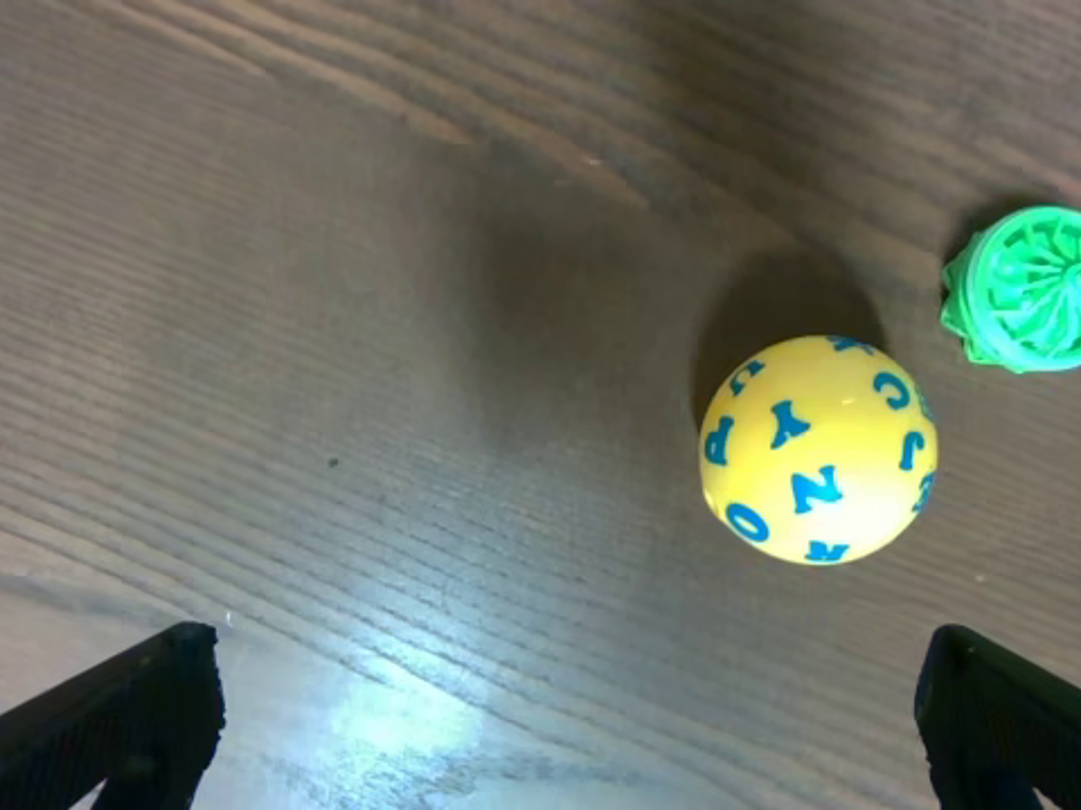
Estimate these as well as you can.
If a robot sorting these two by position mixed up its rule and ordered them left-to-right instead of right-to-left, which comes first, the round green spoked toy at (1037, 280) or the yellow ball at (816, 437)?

the yellow ball

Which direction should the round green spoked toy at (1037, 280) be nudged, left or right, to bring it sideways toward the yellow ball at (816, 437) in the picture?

left

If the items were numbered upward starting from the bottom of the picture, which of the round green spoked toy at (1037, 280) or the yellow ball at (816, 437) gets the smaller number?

the yellow ball

